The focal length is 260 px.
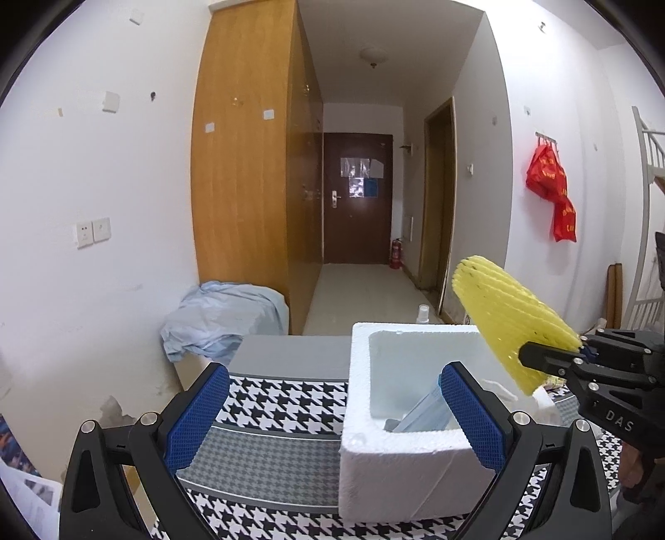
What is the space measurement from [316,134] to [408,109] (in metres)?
1.469

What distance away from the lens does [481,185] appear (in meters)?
1.449

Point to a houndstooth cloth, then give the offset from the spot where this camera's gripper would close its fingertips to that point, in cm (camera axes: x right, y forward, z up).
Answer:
(283, 391), offset (-8.7, 27.2, -13.8)

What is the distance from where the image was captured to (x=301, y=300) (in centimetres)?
197.1

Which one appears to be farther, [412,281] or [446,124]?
[412,281]

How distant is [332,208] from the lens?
3736 millimetres

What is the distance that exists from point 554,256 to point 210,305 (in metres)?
2.141

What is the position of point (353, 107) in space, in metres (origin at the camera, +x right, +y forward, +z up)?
(0.280, 3.186, 2.757)

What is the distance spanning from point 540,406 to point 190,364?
1.265 m

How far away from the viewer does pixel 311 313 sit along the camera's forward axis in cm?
239.9

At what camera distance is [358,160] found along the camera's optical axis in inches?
136.80

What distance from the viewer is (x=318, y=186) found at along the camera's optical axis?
317.2 centimetres

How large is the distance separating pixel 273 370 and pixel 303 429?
0.505 feet

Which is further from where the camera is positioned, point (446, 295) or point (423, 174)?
point (423, 174)

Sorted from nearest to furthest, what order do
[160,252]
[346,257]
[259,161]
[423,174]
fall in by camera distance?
[160,252] → [259,161] → [423,174] → [346,257]

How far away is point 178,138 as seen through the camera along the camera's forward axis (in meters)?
1.026

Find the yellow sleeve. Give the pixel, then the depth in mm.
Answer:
(509, 328), 151 mm

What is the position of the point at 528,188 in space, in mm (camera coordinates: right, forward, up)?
(1129, 1094, 587)

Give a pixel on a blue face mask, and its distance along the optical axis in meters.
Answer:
[424,409], 0.195 meters

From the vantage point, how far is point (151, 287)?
992 mm
